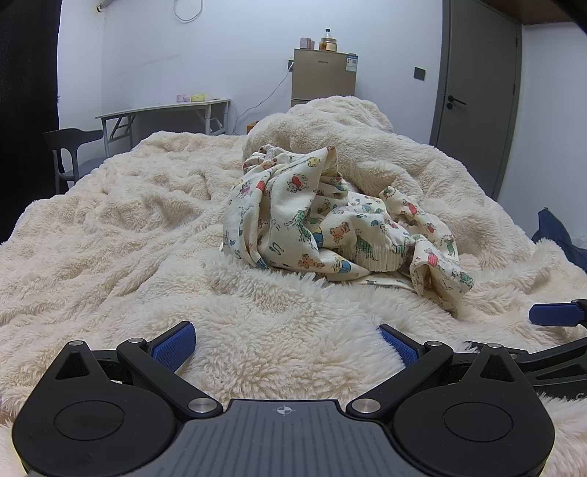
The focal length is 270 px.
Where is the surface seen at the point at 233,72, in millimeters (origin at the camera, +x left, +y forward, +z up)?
(385, 1557, 1312)

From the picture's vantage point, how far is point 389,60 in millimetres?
1406

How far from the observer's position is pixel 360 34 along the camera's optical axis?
52.50 inches

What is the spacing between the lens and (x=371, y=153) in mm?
427

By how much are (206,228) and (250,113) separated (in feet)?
5.39

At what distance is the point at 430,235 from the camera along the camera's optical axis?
281mm

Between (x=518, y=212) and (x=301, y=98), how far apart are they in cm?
176.4

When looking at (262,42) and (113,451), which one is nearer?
(113,451)

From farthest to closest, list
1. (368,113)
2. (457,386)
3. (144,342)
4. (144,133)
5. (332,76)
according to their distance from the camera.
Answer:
(144,133) > (332,76) > (368,113) > (144,342) > (457,386)

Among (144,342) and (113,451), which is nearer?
(113,451)

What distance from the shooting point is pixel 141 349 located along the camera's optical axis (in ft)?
0.27

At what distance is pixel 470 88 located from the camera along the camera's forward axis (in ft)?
4.57

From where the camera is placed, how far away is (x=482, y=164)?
1.66 m

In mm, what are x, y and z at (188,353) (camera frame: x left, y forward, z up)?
(46, 116, -42)

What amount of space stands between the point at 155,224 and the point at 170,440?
1.751 ft

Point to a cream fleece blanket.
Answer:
(128, 235)

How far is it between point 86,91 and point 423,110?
2651 millimetres

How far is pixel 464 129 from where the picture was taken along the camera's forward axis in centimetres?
156.1
